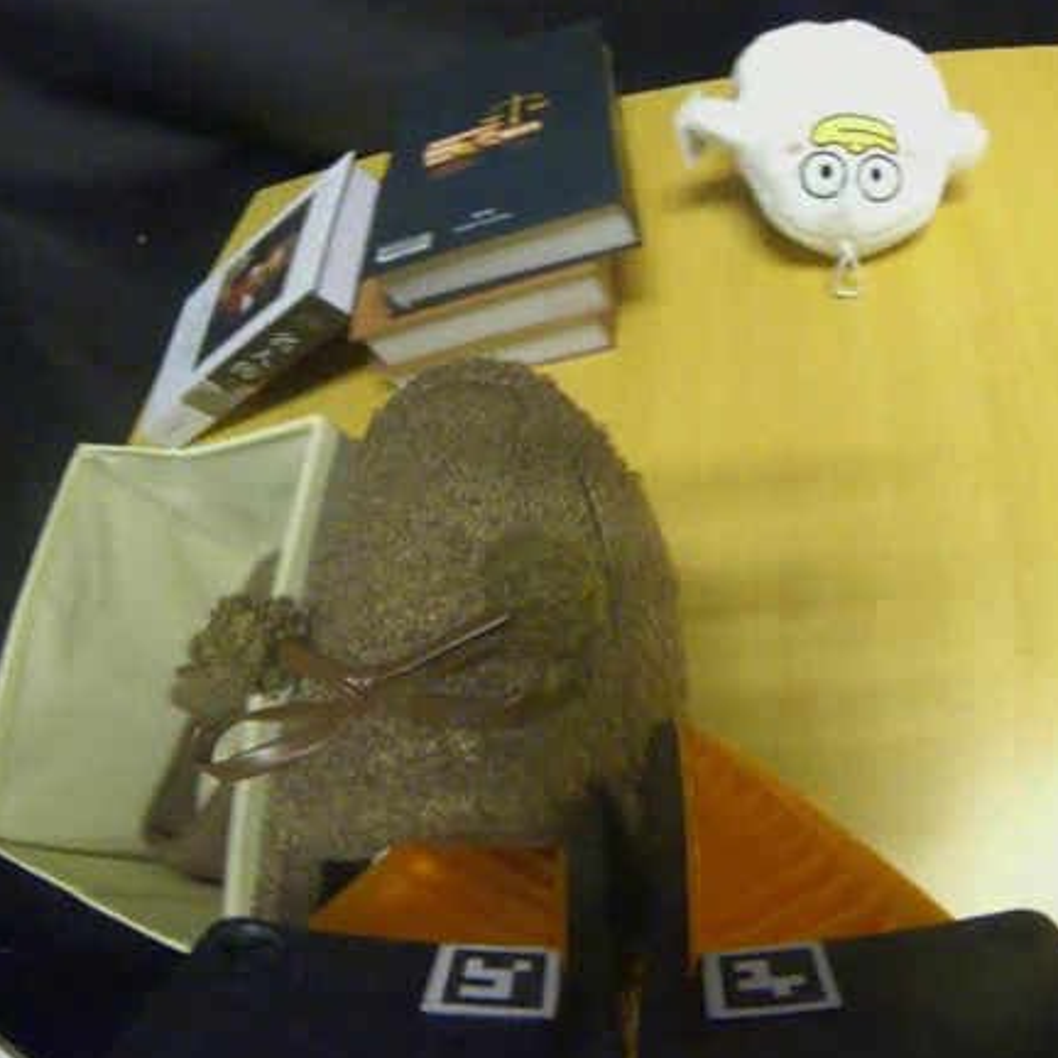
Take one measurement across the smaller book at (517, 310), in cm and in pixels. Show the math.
Real size ≈ 17.1 cm
Edges: (350, 326), (614, 301)
Apparent size = √((614 − 350)² + (326 − 301)²) = 265 px
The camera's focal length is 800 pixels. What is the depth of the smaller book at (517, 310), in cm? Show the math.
Depth = focal length × real size / apparent size = 800 × 17.1 / 265 = 51.6 cm
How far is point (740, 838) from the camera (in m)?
0.096
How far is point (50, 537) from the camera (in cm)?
33.3
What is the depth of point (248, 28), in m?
0.671
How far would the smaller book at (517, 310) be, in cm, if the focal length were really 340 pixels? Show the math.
Depth = focal length × real size / apparent size = 340 × 17.1 / 265 = 21.9 cm
